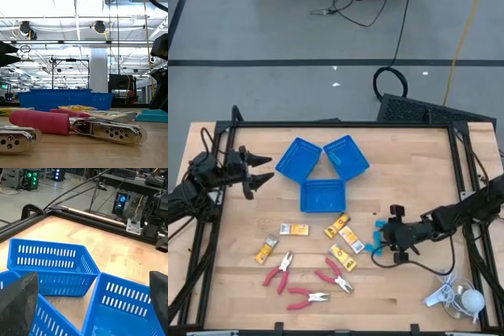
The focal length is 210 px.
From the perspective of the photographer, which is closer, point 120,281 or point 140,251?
point 120,281

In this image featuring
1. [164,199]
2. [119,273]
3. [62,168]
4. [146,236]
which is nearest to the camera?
[119,273]

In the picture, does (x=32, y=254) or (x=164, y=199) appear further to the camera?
(x=164, y=199)

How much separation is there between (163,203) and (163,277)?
0.648 m

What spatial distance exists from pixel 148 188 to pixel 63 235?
87.3cm

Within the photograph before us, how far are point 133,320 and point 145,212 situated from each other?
48.7 cm

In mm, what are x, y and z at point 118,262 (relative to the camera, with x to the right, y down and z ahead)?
(90, 27, 557)

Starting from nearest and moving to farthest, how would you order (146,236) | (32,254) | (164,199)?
1. (32,254)
2. (164,199)
3. (146,236)

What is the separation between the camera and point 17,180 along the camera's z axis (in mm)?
4322

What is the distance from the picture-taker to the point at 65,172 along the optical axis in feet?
14.875

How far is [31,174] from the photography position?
4.357 metres

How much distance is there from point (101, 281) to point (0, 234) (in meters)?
0.300

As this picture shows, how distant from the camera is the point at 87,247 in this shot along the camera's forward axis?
59.9 cm

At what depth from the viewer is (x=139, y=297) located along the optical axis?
14.18 inches

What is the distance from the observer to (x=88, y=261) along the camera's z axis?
0.409 m

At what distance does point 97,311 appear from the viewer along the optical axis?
35.9 cm

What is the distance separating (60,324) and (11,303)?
18.7 cm

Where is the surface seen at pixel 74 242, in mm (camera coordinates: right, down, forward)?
(-28, -30, 613)

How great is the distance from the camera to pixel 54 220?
750mm

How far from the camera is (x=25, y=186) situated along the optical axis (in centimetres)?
452.6

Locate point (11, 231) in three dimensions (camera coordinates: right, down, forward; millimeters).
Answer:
(-192, -55, 549)

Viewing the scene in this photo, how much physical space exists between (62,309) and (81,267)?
0.113 meters

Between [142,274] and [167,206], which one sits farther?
[167,206]
